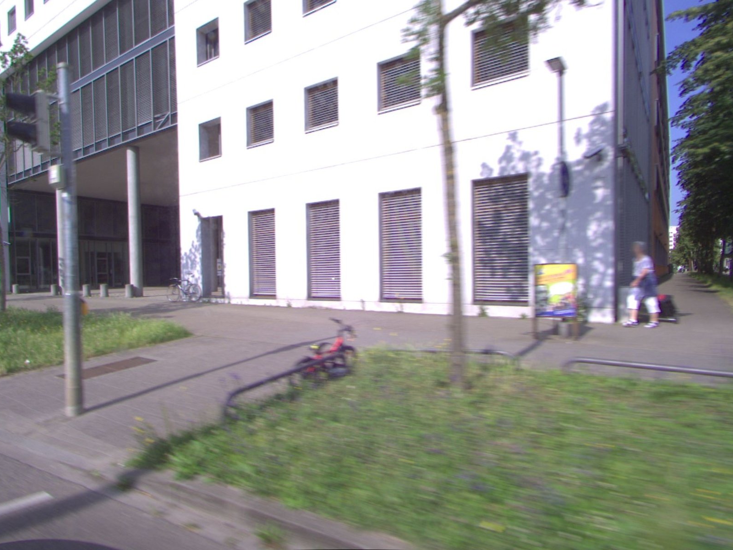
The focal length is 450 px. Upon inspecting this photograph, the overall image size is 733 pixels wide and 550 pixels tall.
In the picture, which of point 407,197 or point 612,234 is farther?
point 407,197

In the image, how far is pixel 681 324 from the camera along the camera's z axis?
30.5 ft

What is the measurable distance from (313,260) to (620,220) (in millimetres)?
8331

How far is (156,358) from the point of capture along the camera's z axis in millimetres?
7260

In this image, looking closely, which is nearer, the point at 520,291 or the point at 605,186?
the point at 605,186

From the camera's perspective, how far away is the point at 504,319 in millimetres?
10698

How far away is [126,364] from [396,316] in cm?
672

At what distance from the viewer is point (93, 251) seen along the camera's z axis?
3979 cm

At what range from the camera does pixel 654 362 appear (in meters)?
6.31

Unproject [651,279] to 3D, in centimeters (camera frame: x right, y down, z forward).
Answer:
(541, 9, 882)

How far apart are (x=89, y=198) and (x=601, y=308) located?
37.2m

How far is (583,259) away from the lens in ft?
32.1

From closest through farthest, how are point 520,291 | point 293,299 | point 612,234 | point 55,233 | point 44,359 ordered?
point 44,359, point 612,234, point 520,291, point 293,299, point 55,233

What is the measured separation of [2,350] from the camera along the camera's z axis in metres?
7.03

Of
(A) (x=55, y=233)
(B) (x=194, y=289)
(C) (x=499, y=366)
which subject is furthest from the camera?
(A) (x=55, y=233)

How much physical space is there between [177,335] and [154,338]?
1.75 feet

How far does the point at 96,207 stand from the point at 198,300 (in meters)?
24.0

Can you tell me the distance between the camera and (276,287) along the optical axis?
14991mm

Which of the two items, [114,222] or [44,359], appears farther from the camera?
[114,222]

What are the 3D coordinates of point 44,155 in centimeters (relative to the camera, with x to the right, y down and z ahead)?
(-331, -118, 450)

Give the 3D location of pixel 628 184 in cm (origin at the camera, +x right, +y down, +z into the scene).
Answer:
(647, -214, 1148)

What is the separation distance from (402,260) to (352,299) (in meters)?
1.84

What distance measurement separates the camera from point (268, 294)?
50.7 feet
